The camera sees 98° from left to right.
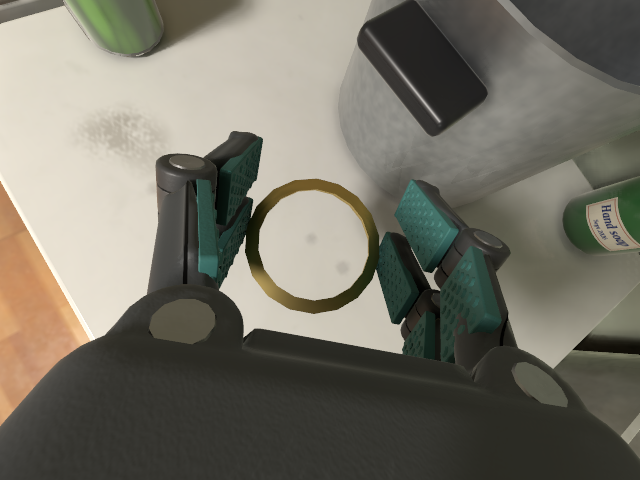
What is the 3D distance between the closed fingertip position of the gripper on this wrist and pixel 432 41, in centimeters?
11.2

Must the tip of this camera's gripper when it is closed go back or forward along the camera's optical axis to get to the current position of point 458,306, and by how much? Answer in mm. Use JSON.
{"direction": "back", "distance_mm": 55}

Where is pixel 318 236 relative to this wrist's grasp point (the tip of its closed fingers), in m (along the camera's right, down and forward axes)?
(-0.004, 0.006, 0.159)

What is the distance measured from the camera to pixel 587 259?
345mm

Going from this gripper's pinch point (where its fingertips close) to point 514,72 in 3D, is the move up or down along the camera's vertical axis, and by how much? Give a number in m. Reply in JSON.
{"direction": "up", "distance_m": 0.076}

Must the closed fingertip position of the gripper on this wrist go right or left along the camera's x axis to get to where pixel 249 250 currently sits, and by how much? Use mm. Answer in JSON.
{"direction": "left", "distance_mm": 37}

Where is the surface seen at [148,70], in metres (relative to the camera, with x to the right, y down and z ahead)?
(-0.175, -0.173, 0.286)

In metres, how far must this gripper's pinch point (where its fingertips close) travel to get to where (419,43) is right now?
0.106

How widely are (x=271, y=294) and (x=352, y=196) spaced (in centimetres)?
6.7

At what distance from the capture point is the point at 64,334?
0.945 metres

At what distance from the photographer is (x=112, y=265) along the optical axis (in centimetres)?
24.9

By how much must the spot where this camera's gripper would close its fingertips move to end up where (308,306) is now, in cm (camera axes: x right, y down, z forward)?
(-0.8, 4.2, 0.9)

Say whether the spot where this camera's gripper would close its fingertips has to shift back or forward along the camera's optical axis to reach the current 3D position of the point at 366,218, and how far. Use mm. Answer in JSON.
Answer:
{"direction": "forward", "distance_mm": 23}

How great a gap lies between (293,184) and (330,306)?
0.216 feet

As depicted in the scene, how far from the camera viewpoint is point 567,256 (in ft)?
1.117

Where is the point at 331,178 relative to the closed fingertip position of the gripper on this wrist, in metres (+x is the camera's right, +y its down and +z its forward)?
(0.010, -0.057, 0.173)

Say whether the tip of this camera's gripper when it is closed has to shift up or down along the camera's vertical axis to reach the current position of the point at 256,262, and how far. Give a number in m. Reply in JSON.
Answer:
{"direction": "down", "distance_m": 0.020}

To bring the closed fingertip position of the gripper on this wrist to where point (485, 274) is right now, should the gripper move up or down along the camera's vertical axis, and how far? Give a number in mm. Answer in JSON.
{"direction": "down", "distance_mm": 18}

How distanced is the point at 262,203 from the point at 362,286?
0.220ft

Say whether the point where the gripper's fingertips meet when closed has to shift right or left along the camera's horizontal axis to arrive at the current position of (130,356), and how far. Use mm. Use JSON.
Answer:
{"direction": "left", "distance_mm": 23}
